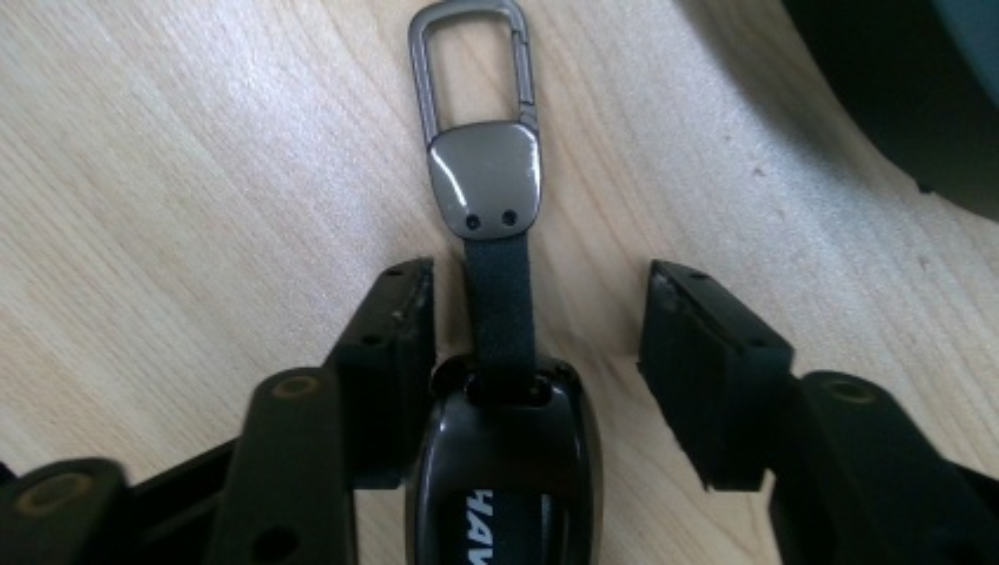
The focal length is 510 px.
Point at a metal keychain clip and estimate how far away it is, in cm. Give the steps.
Position in the image: (484, 156)
Edge pixels: (423, 125), (535, 113)
Size in pixels = √((535 - 423)² + (125 - 113)²) = 113 px
True size ≈ 2.1 cm
Distance from the camera = focal length × true size / size in pixels = 510 × 2.1 / 113 = 9.5 cm
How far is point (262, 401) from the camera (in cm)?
6.1
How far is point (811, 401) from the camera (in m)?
0.060
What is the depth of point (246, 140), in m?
0.101
